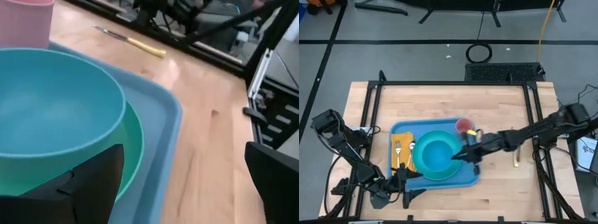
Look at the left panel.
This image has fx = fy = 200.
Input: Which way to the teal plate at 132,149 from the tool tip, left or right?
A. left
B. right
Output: A
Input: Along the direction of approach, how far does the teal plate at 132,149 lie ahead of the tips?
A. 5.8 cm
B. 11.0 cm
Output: B
